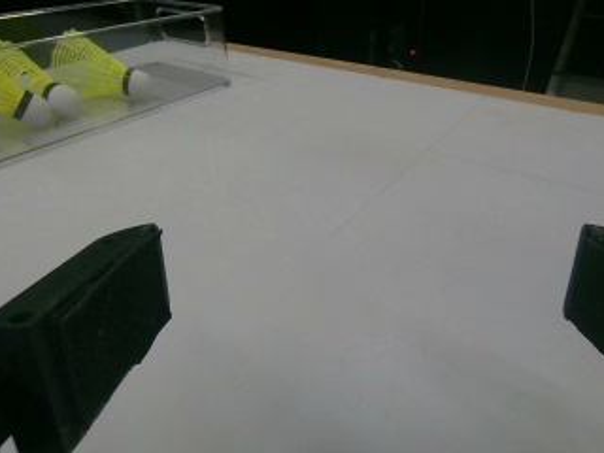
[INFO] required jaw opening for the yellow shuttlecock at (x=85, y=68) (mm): 39
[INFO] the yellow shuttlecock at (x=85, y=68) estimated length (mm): 71
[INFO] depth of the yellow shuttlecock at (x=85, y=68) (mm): 323
